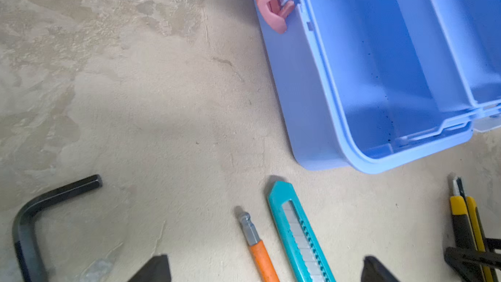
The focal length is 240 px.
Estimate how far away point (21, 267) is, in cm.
12.8
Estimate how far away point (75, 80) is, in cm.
16.6
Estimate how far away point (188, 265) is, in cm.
16.4
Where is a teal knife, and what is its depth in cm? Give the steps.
Position in the image: (309, 261)
Edges: (296, 279), (329, 266)
Size in the image = sqrt((329 - 296)^2 + (279 - 266)^2) = 35 px
Real size ≈ 2.7 cm
Depth = focal length * real size / size in the image = 240 * 2.7 / 35 = 18.5 cm
